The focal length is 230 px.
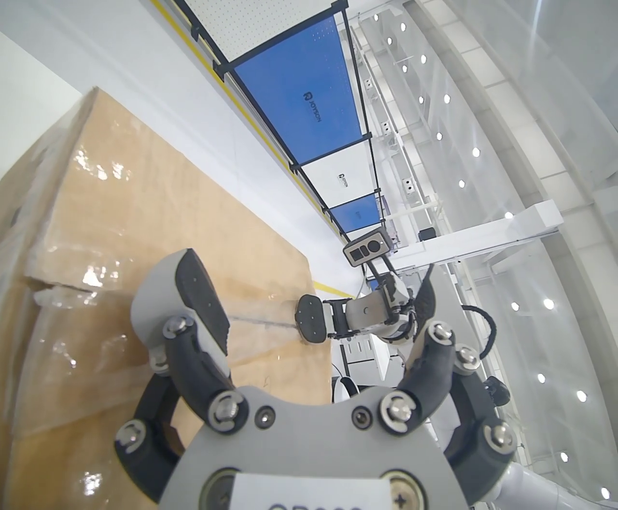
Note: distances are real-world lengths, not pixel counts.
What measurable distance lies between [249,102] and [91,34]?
1604 millimetres

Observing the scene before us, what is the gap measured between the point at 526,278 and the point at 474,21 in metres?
7.841

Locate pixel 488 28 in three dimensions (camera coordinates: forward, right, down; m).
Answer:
(5.838, 5.001, -6.528)

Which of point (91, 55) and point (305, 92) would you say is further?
point (305, 92)

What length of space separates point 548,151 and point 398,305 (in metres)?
8.438

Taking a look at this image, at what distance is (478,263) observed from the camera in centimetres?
781.3

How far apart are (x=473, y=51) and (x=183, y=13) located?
8745mm

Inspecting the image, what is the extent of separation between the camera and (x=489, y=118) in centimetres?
666.0

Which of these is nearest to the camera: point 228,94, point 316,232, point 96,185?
point 96,185

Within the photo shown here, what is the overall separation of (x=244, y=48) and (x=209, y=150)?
1025mm

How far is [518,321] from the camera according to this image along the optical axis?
6.754 metres

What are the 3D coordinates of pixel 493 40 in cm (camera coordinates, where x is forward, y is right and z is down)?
(587.0, 512.2, -617.3)

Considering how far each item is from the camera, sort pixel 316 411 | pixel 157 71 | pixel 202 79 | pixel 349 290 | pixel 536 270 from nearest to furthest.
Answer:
pixel 316 411 < pixel 157 71 < pixel 202 79 < pixel 349 290 < pixel 536 270

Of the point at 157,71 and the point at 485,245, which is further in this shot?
the point at 485,245

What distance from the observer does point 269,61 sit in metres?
1.939

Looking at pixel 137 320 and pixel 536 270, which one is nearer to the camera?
pixel 137 320

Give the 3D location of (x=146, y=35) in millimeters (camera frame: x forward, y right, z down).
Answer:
(1195, -966, -1253)

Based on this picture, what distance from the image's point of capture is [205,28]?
64.02 inches

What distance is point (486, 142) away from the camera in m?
6.907

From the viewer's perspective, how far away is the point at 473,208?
7.655 meters

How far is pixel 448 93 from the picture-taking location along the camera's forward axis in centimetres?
735.8

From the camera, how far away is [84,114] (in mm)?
111

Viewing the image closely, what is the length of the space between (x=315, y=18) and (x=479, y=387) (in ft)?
8.122
